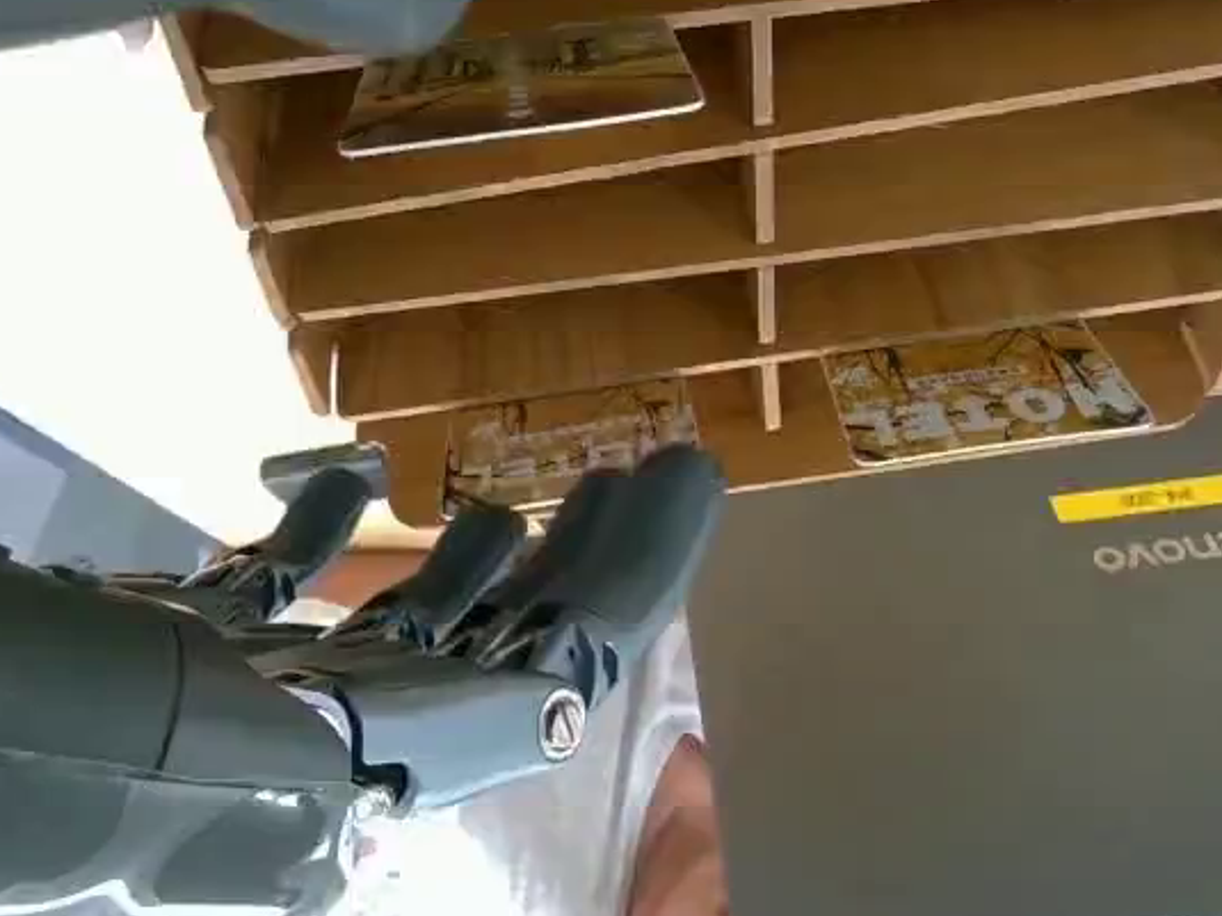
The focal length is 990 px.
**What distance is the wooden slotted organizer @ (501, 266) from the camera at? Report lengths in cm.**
20.9cm

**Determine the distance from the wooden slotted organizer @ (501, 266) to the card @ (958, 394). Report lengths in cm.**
9.6cm

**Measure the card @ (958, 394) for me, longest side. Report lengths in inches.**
2.1in

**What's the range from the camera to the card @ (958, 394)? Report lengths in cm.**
19.7cm

